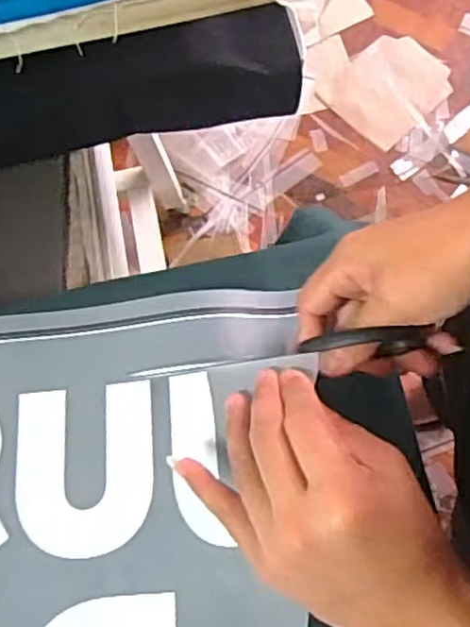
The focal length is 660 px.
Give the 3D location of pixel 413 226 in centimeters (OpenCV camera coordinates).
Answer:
(9.4, -4.6, 33.7)

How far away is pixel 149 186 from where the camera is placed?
46.05 inches

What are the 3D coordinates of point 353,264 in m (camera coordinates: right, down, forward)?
(0.064, -0.027, 0.354)

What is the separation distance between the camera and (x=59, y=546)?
1.331ft

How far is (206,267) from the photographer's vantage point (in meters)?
0.44

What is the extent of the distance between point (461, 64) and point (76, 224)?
1.15m

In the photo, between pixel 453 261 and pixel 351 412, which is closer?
pixel 453 261

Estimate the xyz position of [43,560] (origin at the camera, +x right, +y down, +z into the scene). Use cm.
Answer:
(-10.9, 14.1, 40.5)

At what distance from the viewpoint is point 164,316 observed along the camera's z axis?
0.42 metres

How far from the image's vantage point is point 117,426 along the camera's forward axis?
42.1 cm

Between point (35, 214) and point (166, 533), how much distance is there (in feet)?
1.00

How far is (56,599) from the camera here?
0.40 meters

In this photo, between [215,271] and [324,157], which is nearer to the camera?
[215,271]

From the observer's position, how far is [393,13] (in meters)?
1.43

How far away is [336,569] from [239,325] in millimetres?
168

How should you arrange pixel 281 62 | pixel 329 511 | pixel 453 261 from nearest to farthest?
pixel 329 511 → pixel 453 261 → pixel 281 62

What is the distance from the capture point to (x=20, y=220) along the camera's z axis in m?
0.58

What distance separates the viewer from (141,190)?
1176 mm

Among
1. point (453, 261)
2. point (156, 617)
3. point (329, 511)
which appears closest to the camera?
point (329, 511)

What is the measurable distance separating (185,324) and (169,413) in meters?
0.06

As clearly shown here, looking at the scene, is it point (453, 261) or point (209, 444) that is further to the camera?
point (209, 444)

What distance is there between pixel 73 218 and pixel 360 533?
1.243 ft

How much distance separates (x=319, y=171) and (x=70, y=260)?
0.91 m
